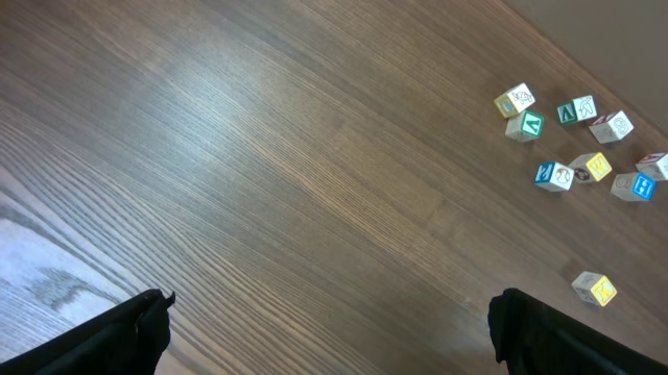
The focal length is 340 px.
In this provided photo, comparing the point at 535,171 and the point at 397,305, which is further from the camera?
the point at 535,171

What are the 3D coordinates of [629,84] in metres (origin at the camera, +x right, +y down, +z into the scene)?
(0.427, -0.150, 0.484)

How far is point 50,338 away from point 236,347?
0.659ft

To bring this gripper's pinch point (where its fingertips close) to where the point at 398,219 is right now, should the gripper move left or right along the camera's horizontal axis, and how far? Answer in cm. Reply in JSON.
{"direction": "right", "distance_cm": 8.3}

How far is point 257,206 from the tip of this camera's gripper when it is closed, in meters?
0.330

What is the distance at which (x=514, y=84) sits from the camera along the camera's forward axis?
1.573 ft

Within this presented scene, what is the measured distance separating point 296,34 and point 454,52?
0.716 ft

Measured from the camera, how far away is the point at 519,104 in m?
0.444

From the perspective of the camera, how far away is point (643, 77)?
468 mm

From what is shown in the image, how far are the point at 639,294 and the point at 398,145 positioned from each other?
0.414 metres

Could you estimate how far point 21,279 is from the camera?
1.213 ft

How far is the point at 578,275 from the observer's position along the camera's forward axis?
1.543ft

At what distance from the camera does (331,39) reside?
44.3 cm

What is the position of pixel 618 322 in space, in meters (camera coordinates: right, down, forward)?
(0.402, 0.190, 0.474)

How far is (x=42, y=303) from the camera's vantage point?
371 mm

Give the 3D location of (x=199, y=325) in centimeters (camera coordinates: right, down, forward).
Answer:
(-15.7, 16.0, 39.2)

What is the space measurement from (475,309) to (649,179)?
0.302 meters

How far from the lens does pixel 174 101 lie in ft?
1.334

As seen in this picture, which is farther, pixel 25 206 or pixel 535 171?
pixel 535 171

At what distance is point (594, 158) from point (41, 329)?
27.85 inches

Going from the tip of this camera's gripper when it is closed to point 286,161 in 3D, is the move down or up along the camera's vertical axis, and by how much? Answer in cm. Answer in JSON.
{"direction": "up", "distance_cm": 6.7}

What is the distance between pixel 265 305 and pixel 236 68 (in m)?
0.294

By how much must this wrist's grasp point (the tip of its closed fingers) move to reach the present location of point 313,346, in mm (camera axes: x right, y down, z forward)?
(-24, 158, 314)

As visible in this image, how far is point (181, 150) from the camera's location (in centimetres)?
40.3

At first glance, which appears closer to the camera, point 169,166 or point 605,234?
point 169,166
